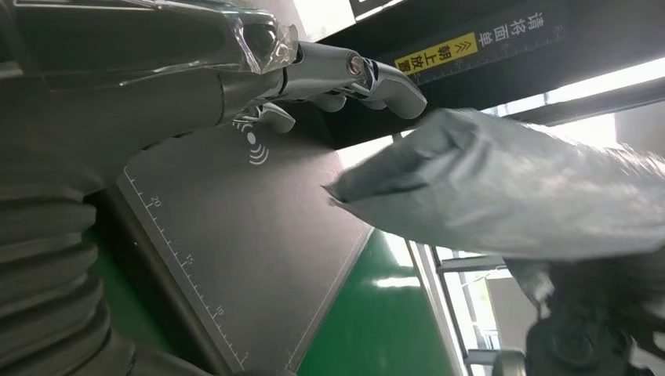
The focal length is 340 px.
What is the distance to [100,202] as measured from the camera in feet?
0.694

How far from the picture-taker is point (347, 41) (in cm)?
43.0
